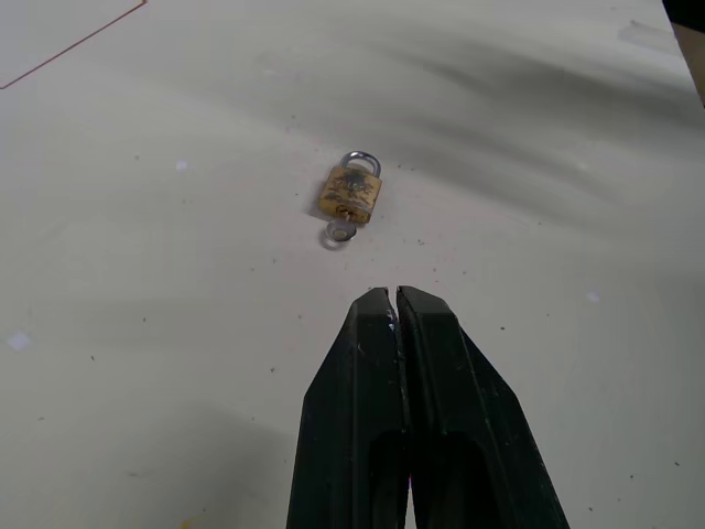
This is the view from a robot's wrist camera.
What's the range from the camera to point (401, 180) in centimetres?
19.2 cm.

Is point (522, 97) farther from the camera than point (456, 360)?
Yes.

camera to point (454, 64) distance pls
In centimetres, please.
26.4 cm.

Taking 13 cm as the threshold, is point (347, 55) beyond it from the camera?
Yes.

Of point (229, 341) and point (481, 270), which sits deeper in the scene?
Point (481, 270).

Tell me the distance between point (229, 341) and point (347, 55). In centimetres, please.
18.6 cm.

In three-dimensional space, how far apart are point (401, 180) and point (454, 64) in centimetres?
11.9 cm.

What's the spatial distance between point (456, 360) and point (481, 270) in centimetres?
10.6 cm.

